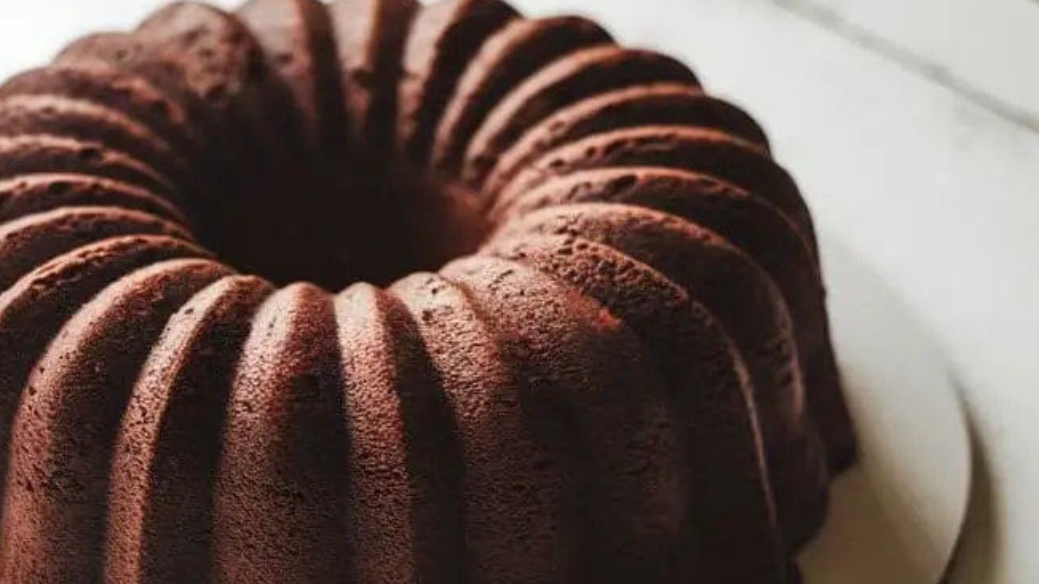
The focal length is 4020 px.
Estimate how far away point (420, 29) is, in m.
1.07
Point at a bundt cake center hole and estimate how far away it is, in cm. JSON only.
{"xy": [345, 224], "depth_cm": 105.8}
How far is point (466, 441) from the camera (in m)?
0.94
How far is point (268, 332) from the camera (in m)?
0.95
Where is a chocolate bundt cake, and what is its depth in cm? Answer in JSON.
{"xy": [348, 372], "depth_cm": 94.8}
